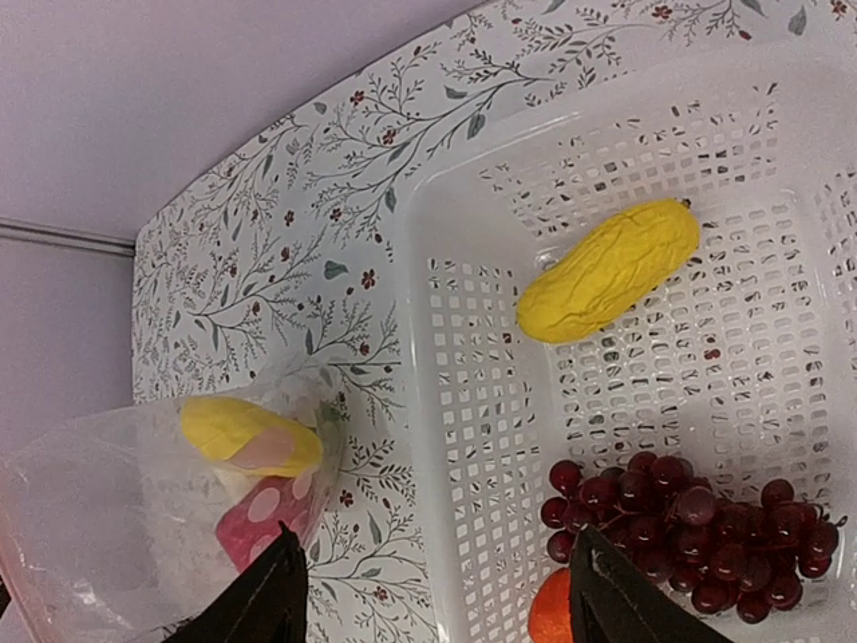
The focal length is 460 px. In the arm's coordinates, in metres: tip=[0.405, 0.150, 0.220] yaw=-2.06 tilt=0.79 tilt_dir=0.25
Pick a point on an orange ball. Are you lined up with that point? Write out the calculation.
Orange ball: pixel (553, 612)
Going straight down, the gripper lands at: (621, 430)
Error right in the picture ≈ -0.021 m
Error up in the picture ≈ -0.097 m
Picture right, in the arm's axes = (cos(yaw), sin(yaw)) = (cos(-2.06), sin(-2.06)) = (-0.470, -0.883)
Picture up, in the arm's axes = (-sin(yaw), cos(yaw)) = (0.883, -0.470)
Move = error right × picture right + error up × picture up = -0.021 × (-0.470, -0.883) + (-0.097) × (0.883, -0.470) = (-0.076, 0.064) m
Target = tip + move = (0.405, 0.150) + (-0.076, 0.064) = (0.329, 0.214) m
Length of the move = √((-0.076)² + 0.064²) = 0.099 m
Lined up (within 0.02 m)? 0.099 ≥ 0.02, so no
